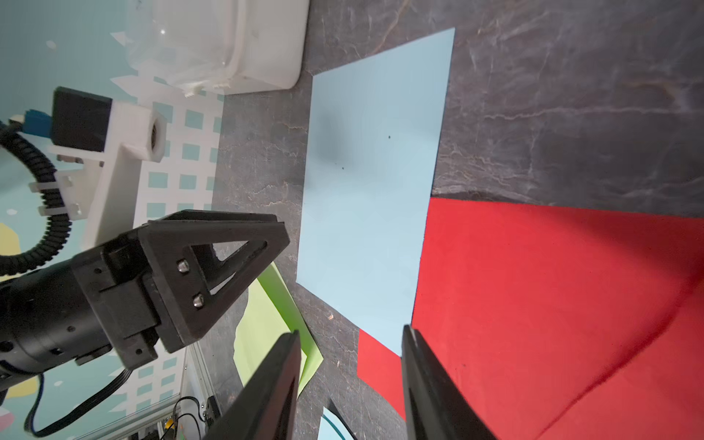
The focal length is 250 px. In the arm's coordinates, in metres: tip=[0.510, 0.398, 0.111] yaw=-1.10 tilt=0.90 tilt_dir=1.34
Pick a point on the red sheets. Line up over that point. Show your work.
Red sheets: pixel (552, 304)
Spot straight below the gripper: (445, 304)
Gap right in the image ≈ 0.055 m
Gap up in the image ≈ 0.010 m
Image right, in the arm's axes = (cos(yaw), sin(yaw)) = (cos(-1.10), sin(-1.10)) = (0.454, -0.891)
Image up, in the arm's axes = (-sin(yaw), cos(yaw)) = (0.891, 0.454)
Move = gap right * image right + gap up * image up = 0.055 * (0.454, -0.891) + 0.010 * (0.891, 0.454) = (0.034, -0.044) m
New position = tip + move = (0.510, 0.398) + (0.034, -0.044) = (0.544, 0.354) m
Distance to move = sqrt(0.034^2 + (-0.044)^2) = 0.056 m
Lined up to begin with (within 0.02 m)? 0.056 >= 0.02, so no
